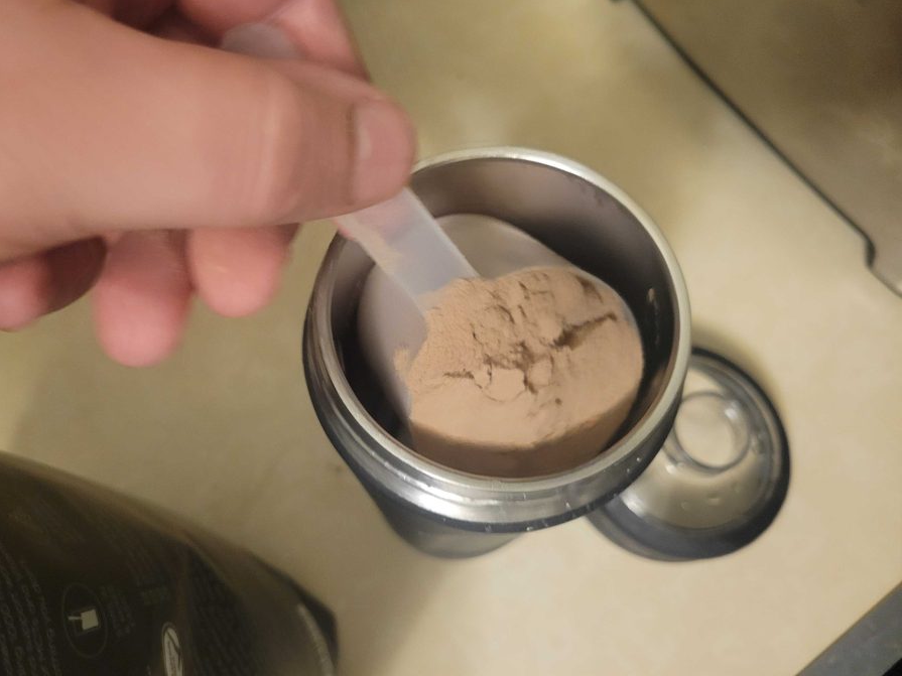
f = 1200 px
Prompt: Grasp planning: width of the metal bottle rim, in inches?
Response: approx. 3.4 in

Prompt: distance from the metal bottle rim near (x=471, y=488) to the metal bottle cap near (x=704, y=470), in inches?
Response: approx. 5.7 in

Prompt: depth from camera for the metal bottle cap
Report lengths in inches.
Response: approx. 15.1 in

